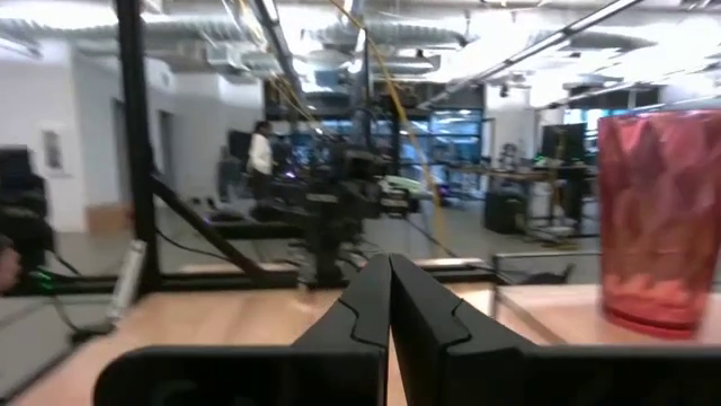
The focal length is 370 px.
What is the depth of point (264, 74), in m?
5.445
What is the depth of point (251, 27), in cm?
458.8
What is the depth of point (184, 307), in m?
0.657
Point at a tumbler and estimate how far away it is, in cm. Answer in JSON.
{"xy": [659, 147], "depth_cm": 23.4}
